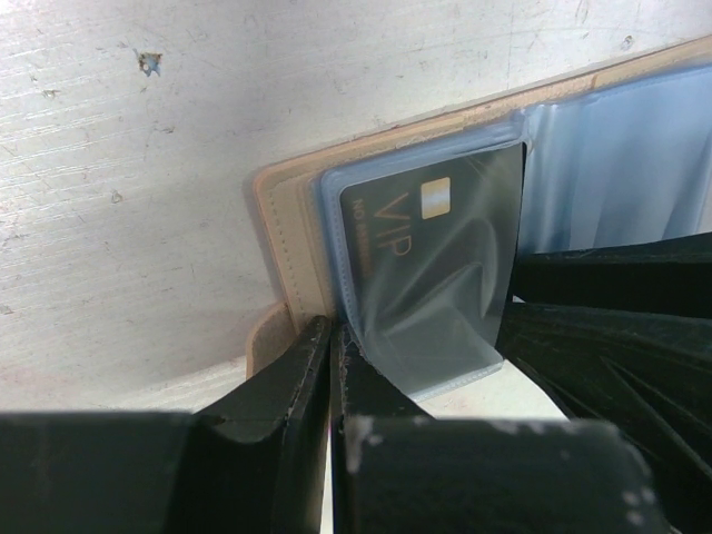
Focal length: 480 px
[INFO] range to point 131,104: 0.103 m.
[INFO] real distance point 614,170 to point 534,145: 0.035 m.
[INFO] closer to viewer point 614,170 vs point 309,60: Point 309,60.
